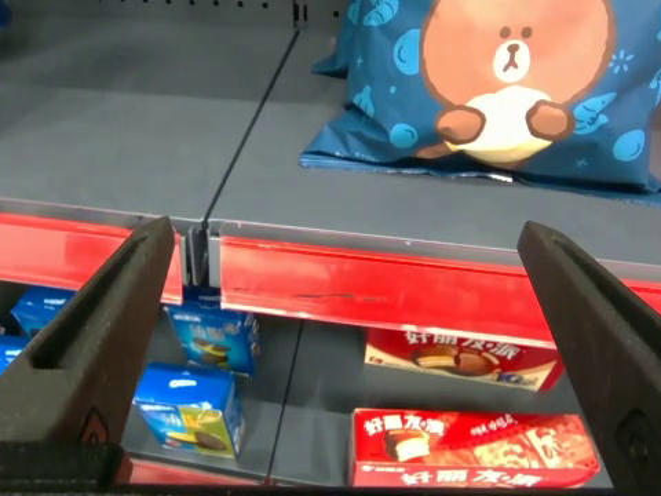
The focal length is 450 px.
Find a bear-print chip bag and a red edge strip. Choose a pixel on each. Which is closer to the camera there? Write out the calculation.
Bear-print chip bag: at (507, 88), depth ≈ 22.0 cm
Red edge strip: at (8, 247), depth ≈ 26.4 cm
Comparison: 22.0 < 26.4
Answer: bear-print chip bag
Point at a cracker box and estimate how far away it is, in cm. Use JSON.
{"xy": [186, 400], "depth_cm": 48.6}
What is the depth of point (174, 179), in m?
0.271
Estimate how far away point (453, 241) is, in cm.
22.7
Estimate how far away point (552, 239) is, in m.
0.112
